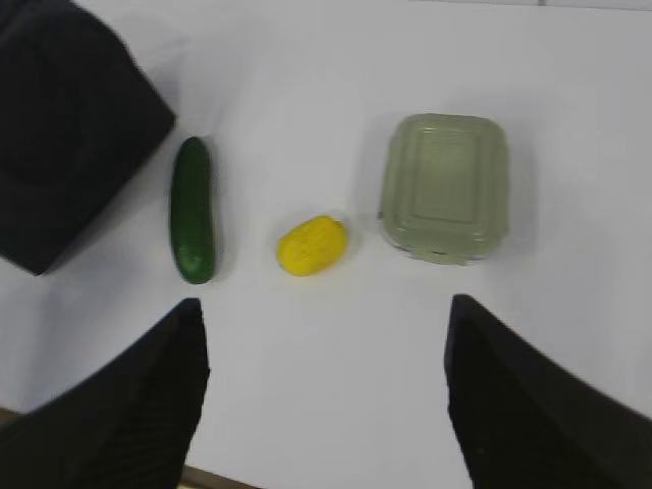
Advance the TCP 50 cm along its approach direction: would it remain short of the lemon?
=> Nope
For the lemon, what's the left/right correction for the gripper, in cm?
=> 0.4 cm left
